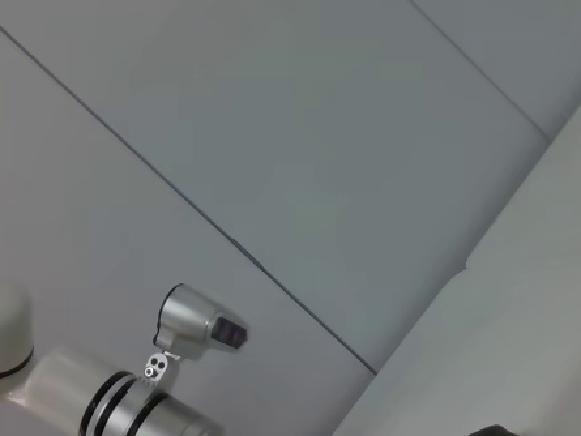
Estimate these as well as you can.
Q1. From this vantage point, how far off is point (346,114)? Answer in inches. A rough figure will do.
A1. 38

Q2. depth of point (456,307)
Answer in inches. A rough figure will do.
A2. 34

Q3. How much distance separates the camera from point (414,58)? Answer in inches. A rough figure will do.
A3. 39

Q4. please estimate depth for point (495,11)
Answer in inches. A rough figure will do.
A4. 40

